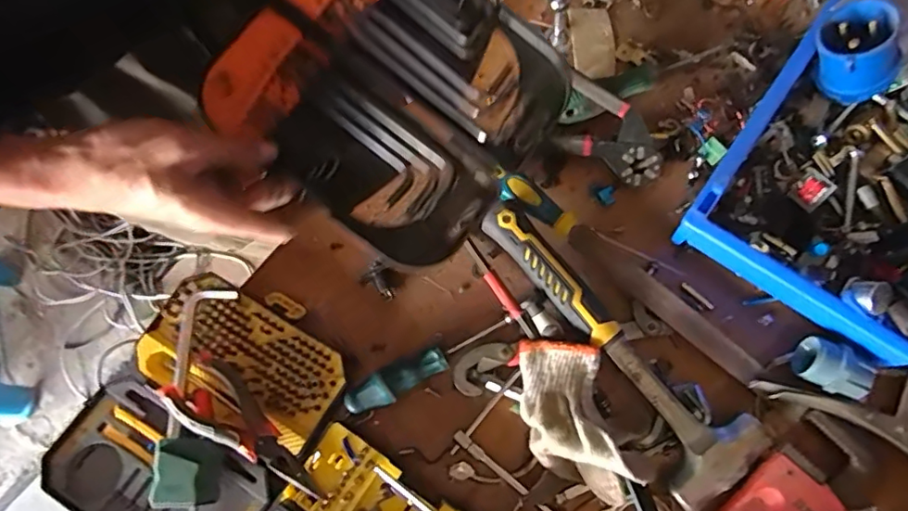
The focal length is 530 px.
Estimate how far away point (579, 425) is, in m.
0.41
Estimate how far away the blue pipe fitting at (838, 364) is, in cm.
44.5
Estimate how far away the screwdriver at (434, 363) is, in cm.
46.4
